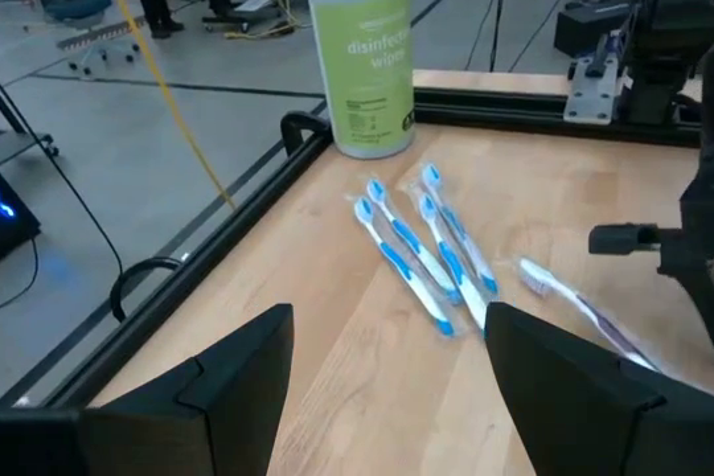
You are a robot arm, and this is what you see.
**which way vertically in the image should the gripper go to back away from the bottle near <362, 28>, down or up?
(a) up
(b) down**
b

**Does the distance between the toothbrush near <362, 205> and the gripper's forward line exceed 48 millimetres?
(a) No
(b) Yes**
b

